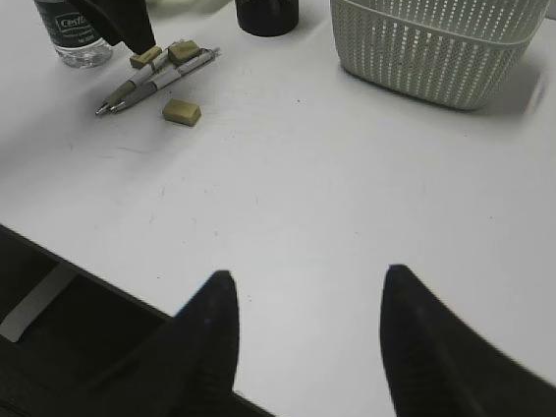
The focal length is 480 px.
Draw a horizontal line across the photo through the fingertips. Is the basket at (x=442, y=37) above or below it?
Above
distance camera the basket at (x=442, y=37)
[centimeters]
44.6 centimeters
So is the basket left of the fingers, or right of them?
Right
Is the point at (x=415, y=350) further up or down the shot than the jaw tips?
Down
